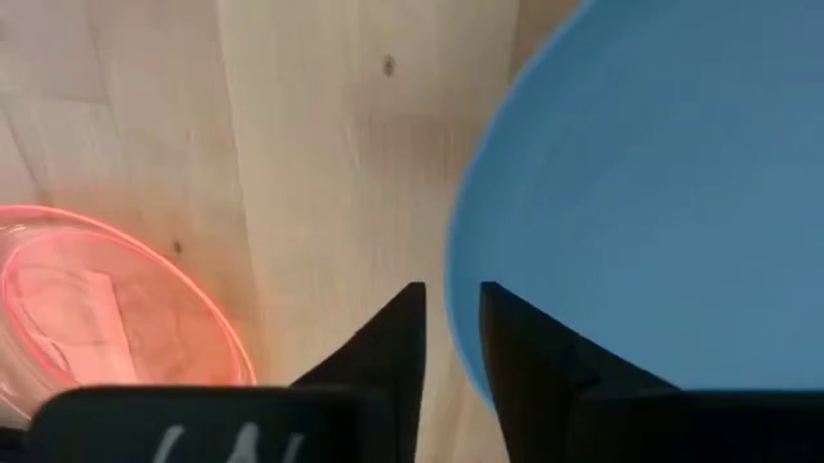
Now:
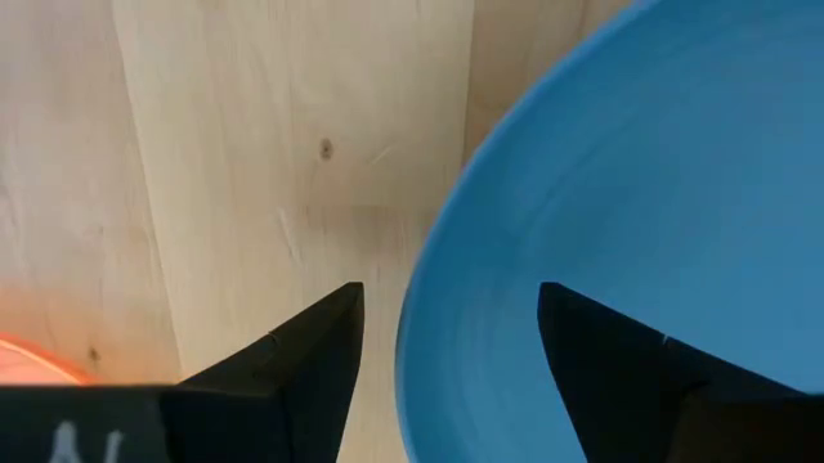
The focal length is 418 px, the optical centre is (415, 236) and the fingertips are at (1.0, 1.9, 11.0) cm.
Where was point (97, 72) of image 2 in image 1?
out of view
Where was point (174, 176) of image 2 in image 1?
[255, 91]
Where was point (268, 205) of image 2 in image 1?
[335, 116]
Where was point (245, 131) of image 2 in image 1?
[319, 48]
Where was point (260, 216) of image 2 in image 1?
[327, 126]
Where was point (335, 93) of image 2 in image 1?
[402, 15]
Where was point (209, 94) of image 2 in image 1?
[289, 13]
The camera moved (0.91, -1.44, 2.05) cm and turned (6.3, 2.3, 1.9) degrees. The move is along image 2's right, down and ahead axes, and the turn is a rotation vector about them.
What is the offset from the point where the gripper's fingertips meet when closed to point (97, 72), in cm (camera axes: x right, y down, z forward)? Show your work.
Match in image 1: out of view, so can't triangulate
Depth by eye: about 11.2 cm
Right of the camera: about -8.7 cm
Down from the camera: about -4.4 cm
From the fingertips = (right, down, depth) - fingertips = (-8.7, -4.4, 11.2) - (1.0, 1.9, 11.0) = (-9.7, -6.3, 0.2) cm
Would the fingertips close on that exact spot? no
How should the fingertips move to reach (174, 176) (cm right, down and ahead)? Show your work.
Match in image 1: (255, 91)
Lens distortion: small
Corrected for the turn = (255, 91) rotated by (-6.3, -2.3, -1.9) degrees = (237, 144)
Disparity in x = 237 - 174 = 63 px
Pixels from centre = 237 - 415 = -178 px
Depth = (focal length * move right - pixels from centre * move ahead) / disparity = (418 * 0.91 - (-178) * 2.05) / 63 = (380.38 - (-364.9)) / 63 = 745.28 / 63 = 11.8 cm
Right of the camera = (x - centre x) * depth / focal length = (174 - 415) * 11.8 / 418 = -6.8 cm
Down from the camera = (y - centre y) * depth / focal length = (176 - 236) * 11.8 / 418 = -1.7 cm
From the fingertips = (right, down, depth) - fingertips = (-6.8, -1.7, 11.8) - (1.0, 1.9, 11.0) = (-7.8, -3.6, 0.8) cm
Would the fingertips close on that exact spot? no
